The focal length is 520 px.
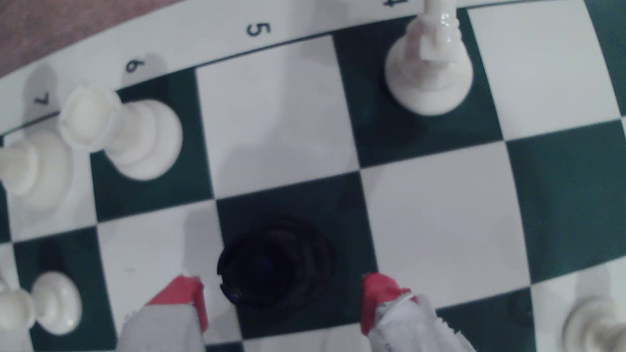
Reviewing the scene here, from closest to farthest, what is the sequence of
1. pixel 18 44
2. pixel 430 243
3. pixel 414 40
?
pixel 414 40
pixel 430 243
pixel 18 44

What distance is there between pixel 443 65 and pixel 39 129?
4.79 inches

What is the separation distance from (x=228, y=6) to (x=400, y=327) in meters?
0.098

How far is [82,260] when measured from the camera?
0.443ft

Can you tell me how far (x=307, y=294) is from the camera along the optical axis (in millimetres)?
106

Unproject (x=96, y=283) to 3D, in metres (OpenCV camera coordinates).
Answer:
(-0.062, 0.031, 0.133)

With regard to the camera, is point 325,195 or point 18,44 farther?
point 18,44

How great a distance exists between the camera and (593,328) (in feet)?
0.342

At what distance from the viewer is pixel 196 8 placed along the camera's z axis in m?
0.138

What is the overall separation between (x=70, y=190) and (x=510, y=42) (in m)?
0.132

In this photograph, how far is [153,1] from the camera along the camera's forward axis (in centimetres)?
14.1

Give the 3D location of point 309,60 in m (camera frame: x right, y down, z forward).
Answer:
(-0.001, -0.030, 0.131)

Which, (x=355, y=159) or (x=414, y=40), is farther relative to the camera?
(x=355, y=159)

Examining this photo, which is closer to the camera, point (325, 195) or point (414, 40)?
point (414, 40)

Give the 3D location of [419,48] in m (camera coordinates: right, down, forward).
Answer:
(0.020, -0.024, 0.091)

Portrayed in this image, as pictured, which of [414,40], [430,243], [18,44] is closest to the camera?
[414,40]

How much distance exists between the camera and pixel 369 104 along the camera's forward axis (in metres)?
0.128

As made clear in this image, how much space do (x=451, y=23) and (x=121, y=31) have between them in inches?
3.92

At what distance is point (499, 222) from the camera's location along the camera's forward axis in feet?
0.395

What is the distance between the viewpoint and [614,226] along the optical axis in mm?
115

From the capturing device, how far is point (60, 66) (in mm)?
144

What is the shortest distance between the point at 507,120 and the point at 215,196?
0.254 ft

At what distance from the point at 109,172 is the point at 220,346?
58 mm
